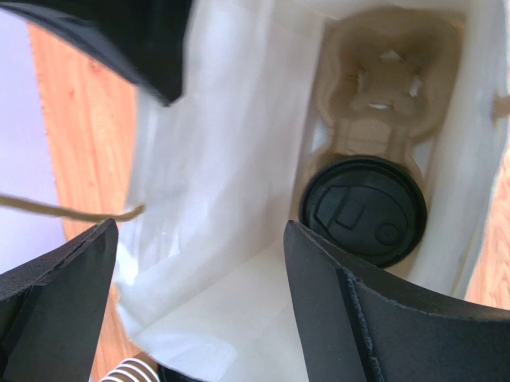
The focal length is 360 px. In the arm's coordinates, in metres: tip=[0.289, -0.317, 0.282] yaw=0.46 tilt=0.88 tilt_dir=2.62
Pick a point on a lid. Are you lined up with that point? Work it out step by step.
Lid: pixel (363, 203)
Spot straight below the gripper: (314, 183)
Offset right in the image ≈ 0.034 m
Offset up in the image ≈ -0.012 m
Image right, in the arm's axes = (cos(yaw), sin(yaw)) = (cos(0.46), sin(0.46)) = (0.896, 0.444)
Image up, in the arm's axes = (-sin(yaw), cos(yaw)) = (-0.444, 0.896)
Move = offset right · image right + offset up · image up = 0.034 · (0.896, 0.444) + (-0.012) · (-0.444, 0.896) = (0.036, 0.004) m
New position = tip + move = (0.289, -0.317) + (0.036, 0.004) = (0.325, -0.313) m
Distance to move = √(0.036² + 0.004²) = 0.036 m
Lined up (within 0.02 m)? 0.036 ≥ 0.02, so no
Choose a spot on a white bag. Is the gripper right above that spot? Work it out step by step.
White bag: pixel (223, 152)
Spot straight below the gripper: (314, 183)
Offset right in the image ≈ -0.043 m
Offset up in the image ≈ 0.025 m
Image right, in the arm's axes = (cos(yaw), sin(yaw)) = (cos(0.46), sin(0.46)) = (0.896, 0.444)
Image up, in the arm's axes = (-sin(yaw), cos(yaw)) = (-0.444, 0.896)
Move = offset right · image right + offset up · image up = -0.043 · (0.896, 0.444) + 0.025 · (-0.444, 0.896) = (-0.050, 0.003) m
New position = tip + move = (0.289, -0.317) + (-0.050, 0.003) = (0.239, -0.314) m
Distance to move = √((-0.050)² + 0.003²) = 0.050 m
Lined up (within 0.02 m)? 0.050 ≥ 0.02, so no
